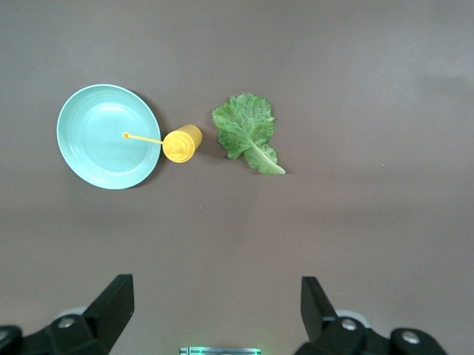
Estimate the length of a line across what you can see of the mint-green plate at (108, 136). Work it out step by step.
Actual size ≈ 20.0 cm
Edge pixels: (108, 84), (108, 188)
Size in the image = 188 - 84 = 104 px
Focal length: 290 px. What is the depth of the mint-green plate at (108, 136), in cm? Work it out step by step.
Depth = focal length · actual size / size in the image = 290 · 20.0 / 104 = 55.8 cm
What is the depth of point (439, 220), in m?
0.598
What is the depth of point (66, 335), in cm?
9.8
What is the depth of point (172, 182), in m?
0.586
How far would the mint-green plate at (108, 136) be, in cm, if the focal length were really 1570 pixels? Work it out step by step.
Depth = focal length · actual size / size in the image = 1570 · 20.0 / 104 = 301.9 cm
